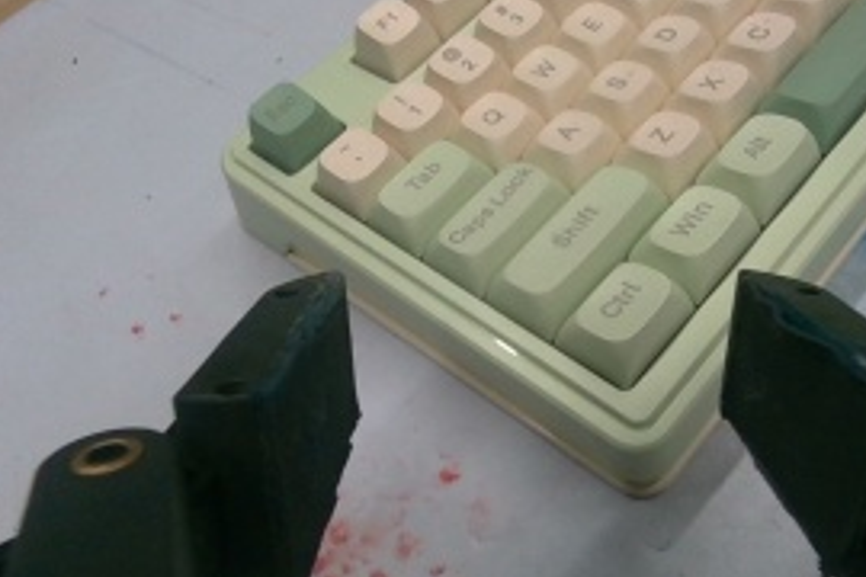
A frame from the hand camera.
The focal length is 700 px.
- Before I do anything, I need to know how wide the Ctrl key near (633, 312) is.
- 0.018 m.
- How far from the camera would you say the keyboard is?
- 0.154 m.
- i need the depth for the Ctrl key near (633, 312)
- 0.131 m.
